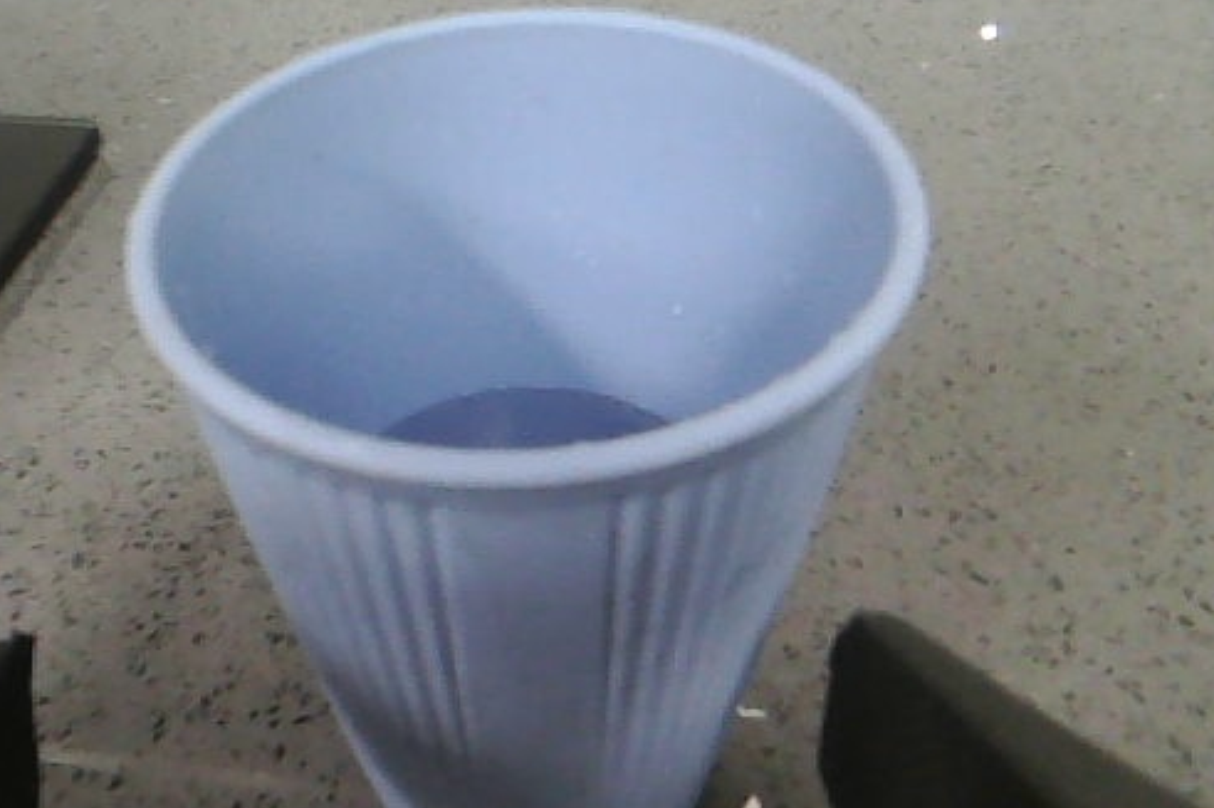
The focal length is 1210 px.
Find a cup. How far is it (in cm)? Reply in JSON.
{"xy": [517, 300], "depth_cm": 17.7}
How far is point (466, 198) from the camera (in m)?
0.167
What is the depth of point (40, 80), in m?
0.381
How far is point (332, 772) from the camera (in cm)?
19.8
